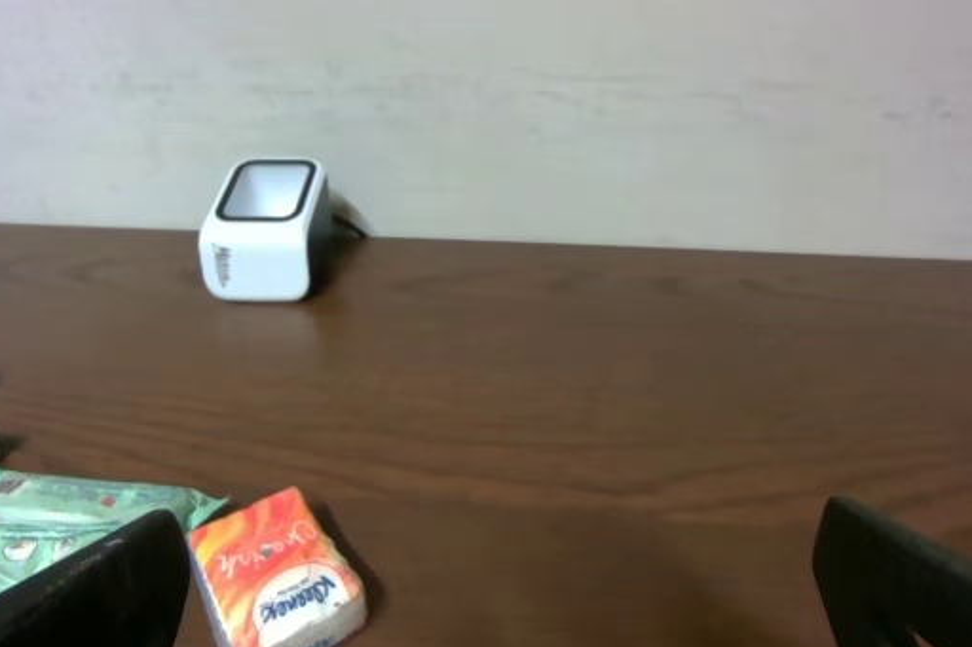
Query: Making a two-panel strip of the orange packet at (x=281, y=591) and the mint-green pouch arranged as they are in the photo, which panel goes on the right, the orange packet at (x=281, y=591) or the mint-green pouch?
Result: the orange packet
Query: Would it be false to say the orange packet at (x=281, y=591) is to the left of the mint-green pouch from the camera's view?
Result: yes
